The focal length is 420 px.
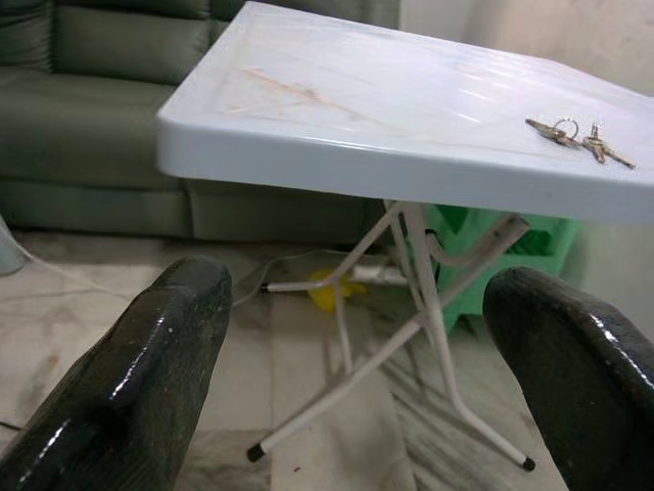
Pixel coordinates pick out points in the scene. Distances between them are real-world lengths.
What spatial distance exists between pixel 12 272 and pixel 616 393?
142.7 centimetres

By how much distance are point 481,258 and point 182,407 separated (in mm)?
655

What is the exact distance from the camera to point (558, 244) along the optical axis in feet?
3.491

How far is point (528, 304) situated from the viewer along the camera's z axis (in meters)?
0.085

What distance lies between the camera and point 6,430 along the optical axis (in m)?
0.820

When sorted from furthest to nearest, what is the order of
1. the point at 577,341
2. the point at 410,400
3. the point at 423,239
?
1. the point at 410,400
2. the point at 423,239
3. the point at 577,341

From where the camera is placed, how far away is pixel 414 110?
408 millimetres

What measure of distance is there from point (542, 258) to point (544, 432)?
1117mm

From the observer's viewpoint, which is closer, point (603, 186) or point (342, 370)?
point (603, 186)

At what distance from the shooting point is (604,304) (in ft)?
0.244

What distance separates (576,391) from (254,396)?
96.5 centimetres

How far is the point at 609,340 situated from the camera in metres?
0.066

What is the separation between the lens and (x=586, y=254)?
109.9 centimetres

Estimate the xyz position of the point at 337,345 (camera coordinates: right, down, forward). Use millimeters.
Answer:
(18, 262, 1114)

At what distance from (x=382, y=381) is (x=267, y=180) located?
2.769 feet

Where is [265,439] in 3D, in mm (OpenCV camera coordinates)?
(-135, 392, 848)

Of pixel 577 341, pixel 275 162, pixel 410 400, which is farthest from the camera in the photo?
pixel 410 400

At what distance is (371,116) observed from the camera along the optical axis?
36.8 cm

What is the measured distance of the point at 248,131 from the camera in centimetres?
29.3

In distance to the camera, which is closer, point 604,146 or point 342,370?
point 604,146

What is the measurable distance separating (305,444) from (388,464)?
18.2 cm

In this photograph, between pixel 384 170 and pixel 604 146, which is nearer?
pixel 384 170

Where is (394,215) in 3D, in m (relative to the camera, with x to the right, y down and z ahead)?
(0.154, -0.077, 1.006)
